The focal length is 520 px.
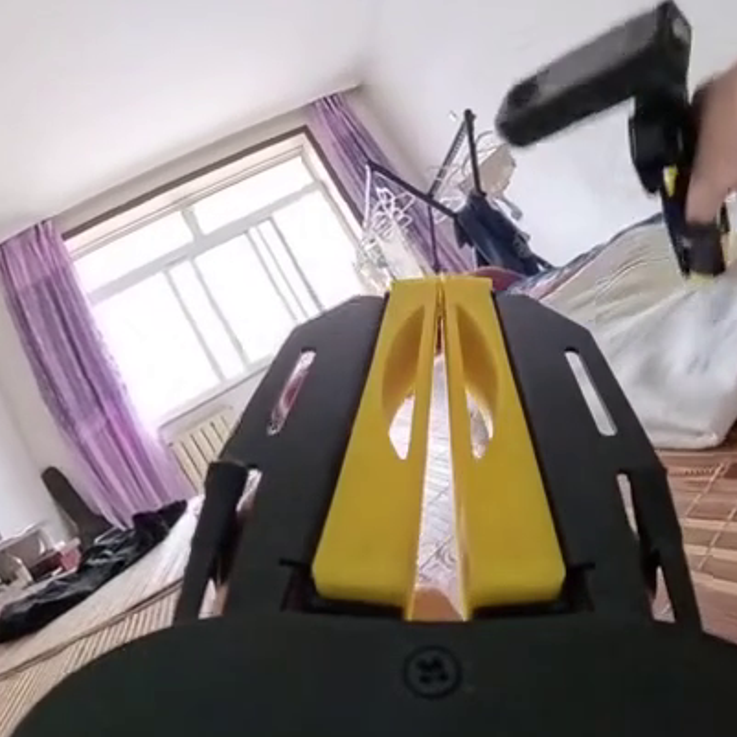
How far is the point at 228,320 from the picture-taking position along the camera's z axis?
5.167m

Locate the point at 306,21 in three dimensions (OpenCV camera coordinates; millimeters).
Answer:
(-615, -2924, 3772)

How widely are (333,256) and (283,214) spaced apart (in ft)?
2.324

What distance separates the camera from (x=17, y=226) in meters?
4.305

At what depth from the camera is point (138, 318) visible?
4967 mm

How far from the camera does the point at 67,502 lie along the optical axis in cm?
425.8

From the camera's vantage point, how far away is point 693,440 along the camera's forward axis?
0.271 meters

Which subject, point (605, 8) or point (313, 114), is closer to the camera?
point (605, 8)

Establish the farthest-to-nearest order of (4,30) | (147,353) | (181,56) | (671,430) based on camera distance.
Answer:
(147,353), (181,56), (4,30), (671,430)

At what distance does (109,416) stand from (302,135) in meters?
3.435

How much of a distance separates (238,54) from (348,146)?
159.1cm

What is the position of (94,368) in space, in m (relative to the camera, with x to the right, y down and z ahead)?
(-2.499, 0.071, 4.434)

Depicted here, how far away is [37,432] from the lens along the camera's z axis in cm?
433.9

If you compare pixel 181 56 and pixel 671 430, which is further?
pixel 181 56

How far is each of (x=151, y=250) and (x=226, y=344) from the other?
126.0 centimetres

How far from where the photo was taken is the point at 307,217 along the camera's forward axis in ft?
17.693

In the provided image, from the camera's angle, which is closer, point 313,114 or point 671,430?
point 671,430

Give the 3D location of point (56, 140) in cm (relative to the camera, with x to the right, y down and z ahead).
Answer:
(-263.4, -173.6, 358.7)

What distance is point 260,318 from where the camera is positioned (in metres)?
5.236

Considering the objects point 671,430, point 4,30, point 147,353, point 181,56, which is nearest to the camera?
point 671,430

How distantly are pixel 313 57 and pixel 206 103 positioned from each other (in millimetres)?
1114

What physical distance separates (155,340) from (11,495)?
2011mm

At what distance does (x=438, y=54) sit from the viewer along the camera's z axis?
13.008 feet
